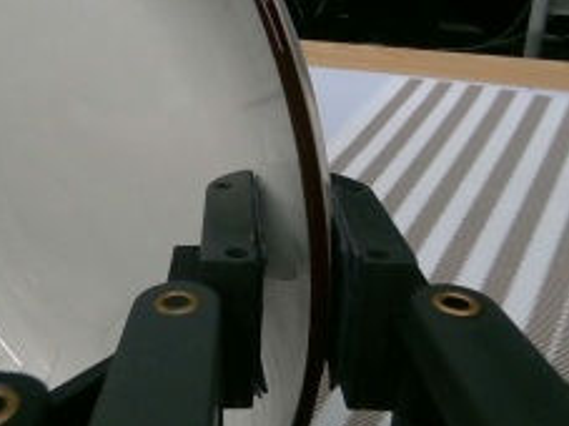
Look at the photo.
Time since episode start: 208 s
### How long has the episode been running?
It has been running for 208 s.

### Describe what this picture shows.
A dark two-fingered gripper is pinching the brown-edged rim of a whitish plate-like object, with a striped mat on a table to the right.

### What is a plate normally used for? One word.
Eating

### Compare the depth of the spot at pixel 21,119 and the spot at pixel 184,169. Which is farther?
The spot at pixel 21,119

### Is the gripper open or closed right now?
It's closed on the rim of a pale, dish-like object.

